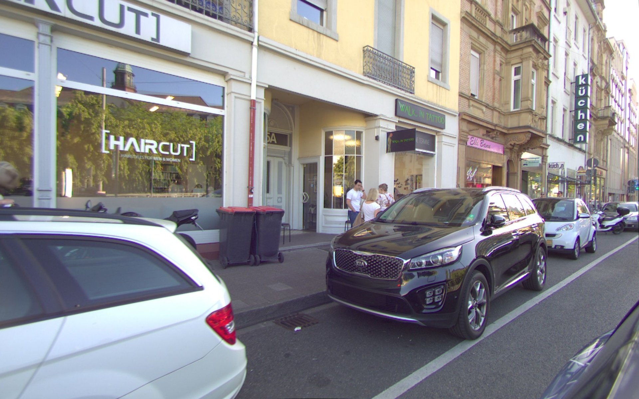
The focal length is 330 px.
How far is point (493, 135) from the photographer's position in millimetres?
14866

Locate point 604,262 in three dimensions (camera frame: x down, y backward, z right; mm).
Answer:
(1501, -7702, 6744)

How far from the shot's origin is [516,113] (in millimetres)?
15543

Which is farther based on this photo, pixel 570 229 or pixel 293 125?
pixel 293 125

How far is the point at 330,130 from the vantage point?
432 inches

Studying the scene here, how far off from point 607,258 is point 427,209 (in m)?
5.96

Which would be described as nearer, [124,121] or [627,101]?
[124,121]

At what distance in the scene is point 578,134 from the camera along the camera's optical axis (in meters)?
23.7

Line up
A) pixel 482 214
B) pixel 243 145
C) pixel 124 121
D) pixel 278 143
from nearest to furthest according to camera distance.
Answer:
pixel 482 214
pixel 243 145
pixel 124 121
pixel 278 143

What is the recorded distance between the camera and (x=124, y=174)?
999cm

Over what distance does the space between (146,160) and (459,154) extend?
1121 centimetres

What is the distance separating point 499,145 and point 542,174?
7.01 m

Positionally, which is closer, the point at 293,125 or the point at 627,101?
the point at 293,125

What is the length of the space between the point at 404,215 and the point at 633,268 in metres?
5.66

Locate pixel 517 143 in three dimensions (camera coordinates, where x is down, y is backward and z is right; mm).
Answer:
(-2495, -16290, 9954)

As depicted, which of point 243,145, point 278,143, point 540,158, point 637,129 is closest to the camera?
point 243,145

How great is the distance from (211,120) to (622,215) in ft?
60.0

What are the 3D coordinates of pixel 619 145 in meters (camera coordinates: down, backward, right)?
(-5.69, -38.82, 35.77)

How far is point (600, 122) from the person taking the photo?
30.2 metres

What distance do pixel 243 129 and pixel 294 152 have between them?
433cm

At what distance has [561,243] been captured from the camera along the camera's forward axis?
27.5 feet

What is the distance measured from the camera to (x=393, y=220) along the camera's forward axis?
4653mm

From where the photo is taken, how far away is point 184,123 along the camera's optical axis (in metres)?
10.7
